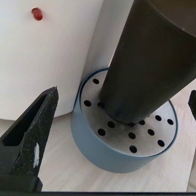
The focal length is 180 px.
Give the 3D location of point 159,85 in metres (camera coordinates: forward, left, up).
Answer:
(0.127, -0.045, 0.009)

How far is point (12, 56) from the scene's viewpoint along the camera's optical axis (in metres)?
0.125

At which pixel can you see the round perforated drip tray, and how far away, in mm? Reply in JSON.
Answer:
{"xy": [108, 155], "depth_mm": 172}

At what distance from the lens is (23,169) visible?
0.073m

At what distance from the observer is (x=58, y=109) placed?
19.2 cm

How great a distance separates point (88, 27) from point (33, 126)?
7.8 cm

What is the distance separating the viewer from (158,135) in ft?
0.616

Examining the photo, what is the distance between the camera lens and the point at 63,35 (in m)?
0.121

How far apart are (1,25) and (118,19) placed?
100 millimetres

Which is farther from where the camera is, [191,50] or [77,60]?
[77,60]

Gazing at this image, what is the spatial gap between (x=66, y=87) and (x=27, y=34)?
65 mm

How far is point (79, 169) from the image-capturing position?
19.5 cm

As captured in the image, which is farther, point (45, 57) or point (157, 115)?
point (157, 115)

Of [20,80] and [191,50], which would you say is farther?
[20,80]

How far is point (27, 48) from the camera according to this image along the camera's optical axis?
12.1cm

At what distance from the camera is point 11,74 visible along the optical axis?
13.8 centimetres

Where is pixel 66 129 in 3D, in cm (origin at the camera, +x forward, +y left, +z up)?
(22.0, 3.8, -3.8)

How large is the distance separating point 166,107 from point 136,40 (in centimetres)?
12.5

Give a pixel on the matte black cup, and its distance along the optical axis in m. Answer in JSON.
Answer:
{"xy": [159, 60], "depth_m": 0.111}
